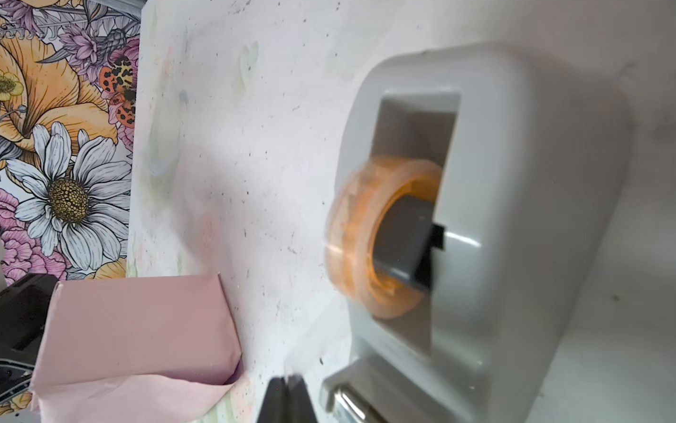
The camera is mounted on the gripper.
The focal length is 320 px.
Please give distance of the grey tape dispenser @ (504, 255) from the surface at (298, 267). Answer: 0.141m
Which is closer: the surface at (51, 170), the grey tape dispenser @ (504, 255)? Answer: the grey tape dispenser @ (504, 255)
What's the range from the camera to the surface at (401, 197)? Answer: 0.085m
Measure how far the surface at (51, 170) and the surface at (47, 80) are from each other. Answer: 0.186m
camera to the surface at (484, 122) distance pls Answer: 0.071m
